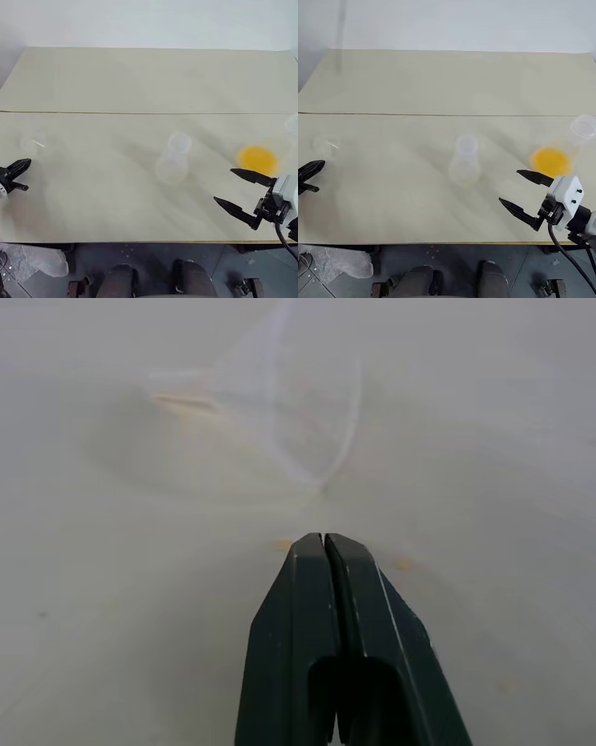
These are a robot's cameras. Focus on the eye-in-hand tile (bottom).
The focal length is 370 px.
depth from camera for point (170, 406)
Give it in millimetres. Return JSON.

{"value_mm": 147}

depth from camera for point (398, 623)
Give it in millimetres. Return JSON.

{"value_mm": 63}

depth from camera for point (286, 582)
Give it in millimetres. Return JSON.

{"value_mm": 69}

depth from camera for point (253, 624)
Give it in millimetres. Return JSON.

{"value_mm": 64}

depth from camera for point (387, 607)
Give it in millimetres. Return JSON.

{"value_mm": 66}

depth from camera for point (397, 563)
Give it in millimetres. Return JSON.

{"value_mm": 111}

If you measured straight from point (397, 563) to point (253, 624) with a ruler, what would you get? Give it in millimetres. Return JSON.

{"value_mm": 60}

